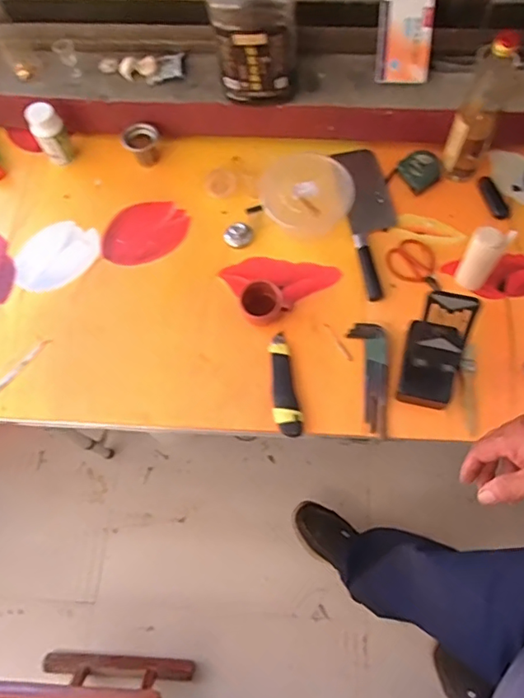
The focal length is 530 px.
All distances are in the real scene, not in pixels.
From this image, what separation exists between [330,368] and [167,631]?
748 mm

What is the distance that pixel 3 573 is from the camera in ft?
4.06

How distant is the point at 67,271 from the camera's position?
34.80 inches

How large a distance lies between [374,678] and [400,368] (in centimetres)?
70.3

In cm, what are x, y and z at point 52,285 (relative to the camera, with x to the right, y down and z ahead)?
(-33.9, -10.3, 87.6)

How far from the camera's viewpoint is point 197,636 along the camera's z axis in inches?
45.57

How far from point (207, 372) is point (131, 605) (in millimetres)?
675

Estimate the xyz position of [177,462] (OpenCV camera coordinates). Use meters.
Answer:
(-0.202, 0.272, 1.295)

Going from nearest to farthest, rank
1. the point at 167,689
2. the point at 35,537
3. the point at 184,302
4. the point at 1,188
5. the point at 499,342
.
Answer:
the point at 499,342 < the point at 184,302 < the point at 1,188 < the point at 167,689 < the point at 35,537

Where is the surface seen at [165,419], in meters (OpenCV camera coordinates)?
(-0.141, 0.102, 0.788)

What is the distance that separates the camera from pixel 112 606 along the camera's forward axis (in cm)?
118.7

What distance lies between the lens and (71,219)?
929mm

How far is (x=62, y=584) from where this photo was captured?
47.47 inches

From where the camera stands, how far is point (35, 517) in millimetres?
1273

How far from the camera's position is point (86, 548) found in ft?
4.03

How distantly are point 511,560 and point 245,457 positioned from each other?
0.72 m

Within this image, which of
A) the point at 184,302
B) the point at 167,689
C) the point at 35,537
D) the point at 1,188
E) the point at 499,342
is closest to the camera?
the point at 499,342

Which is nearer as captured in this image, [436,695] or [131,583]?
[436,695]

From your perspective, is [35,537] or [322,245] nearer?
[322,245]

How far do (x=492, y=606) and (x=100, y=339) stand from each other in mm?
651

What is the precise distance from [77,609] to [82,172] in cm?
91.1

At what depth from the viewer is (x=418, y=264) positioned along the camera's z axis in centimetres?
86.1

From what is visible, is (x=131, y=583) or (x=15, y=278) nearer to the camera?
(x=15, y=278)
